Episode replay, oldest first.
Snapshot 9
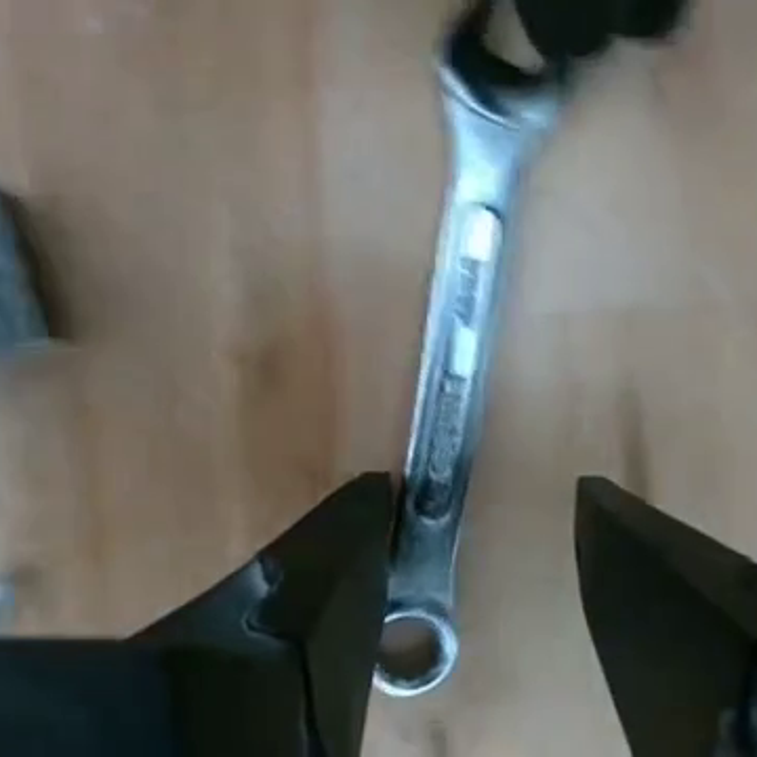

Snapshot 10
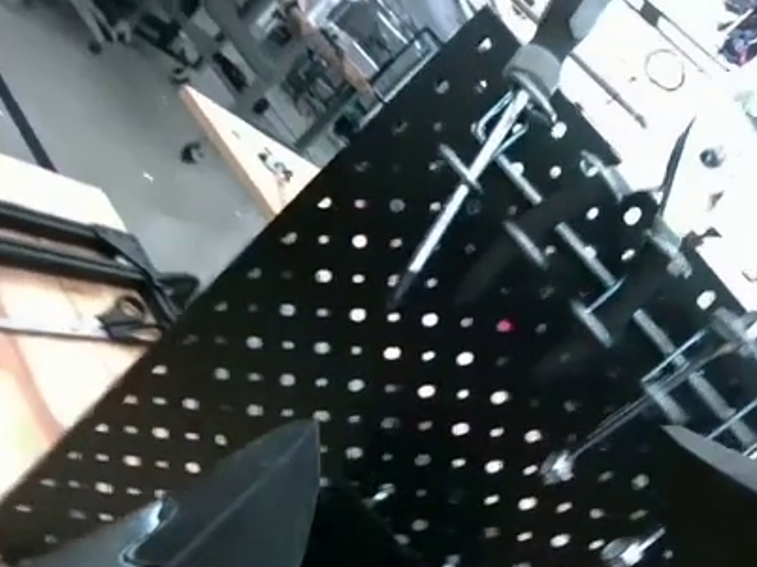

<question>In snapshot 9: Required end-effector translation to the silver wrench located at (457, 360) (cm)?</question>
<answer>left 0.5, up 2.0 and forward 1.1</answer>
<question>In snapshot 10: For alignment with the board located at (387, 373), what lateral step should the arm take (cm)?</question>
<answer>left 3.2</answer>
